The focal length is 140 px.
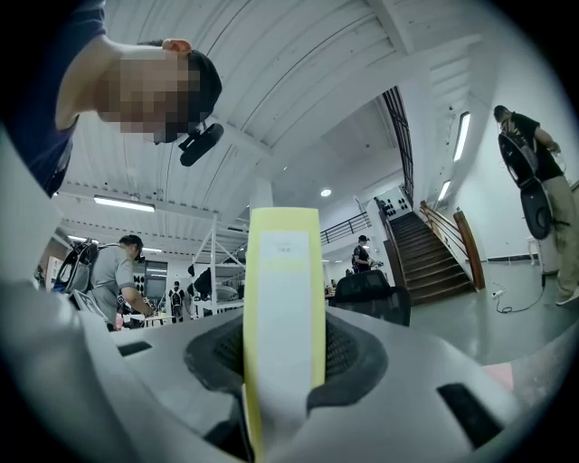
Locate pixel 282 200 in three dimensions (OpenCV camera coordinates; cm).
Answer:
(-35.5, -170.4, 698.0)

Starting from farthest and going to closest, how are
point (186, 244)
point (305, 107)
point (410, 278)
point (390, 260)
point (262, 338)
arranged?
point (186, 244) > point (410, 278) > point (390, 260) > point (305, 107) > point (262, 338)

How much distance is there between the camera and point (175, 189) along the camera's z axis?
6.182 ft

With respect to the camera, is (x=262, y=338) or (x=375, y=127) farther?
(x=375, y=127)

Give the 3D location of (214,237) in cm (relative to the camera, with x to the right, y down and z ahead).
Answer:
(-78.4, 4.6, 133.2)

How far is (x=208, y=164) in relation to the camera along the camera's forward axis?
1.655 metres

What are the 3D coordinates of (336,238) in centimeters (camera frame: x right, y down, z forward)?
(236.3, 26.8, 673.0)

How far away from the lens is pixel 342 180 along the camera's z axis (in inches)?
243.31

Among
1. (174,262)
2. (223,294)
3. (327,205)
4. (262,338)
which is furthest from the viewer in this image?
(327,205)

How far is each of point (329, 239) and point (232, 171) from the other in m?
5.957

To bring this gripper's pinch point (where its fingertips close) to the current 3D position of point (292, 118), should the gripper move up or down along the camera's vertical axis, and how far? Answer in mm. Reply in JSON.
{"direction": "up", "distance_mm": 1374}

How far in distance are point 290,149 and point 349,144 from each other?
4.503m

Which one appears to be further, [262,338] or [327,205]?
[327,205]

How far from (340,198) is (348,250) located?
113.09 inches

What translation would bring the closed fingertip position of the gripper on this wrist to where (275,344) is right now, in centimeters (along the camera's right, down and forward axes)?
(-0.2, 1.6, -3.5)

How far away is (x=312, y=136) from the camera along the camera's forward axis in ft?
4.256

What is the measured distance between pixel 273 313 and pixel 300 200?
291.74 inches

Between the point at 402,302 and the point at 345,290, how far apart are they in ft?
1.119

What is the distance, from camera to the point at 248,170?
76.06 inches

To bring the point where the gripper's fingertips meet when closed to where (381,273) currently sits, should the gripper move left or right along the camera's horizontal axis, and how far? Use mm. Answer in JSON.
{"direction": "right", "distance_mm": 529}

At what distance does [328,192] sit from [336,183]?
0.602 meters

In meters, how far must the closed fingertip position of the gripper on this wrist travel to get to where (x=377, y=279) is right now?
0.795

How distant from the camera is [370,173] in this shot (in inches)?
227.27

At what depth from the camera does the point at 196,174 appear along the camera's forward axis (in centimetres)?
175.1

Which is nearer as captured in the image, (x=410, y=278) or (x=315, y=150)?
(x=410, y=278)

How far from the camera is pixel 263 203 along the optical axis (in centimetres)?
171.5

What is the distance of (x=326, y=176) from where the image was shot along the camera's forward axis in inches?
232.98
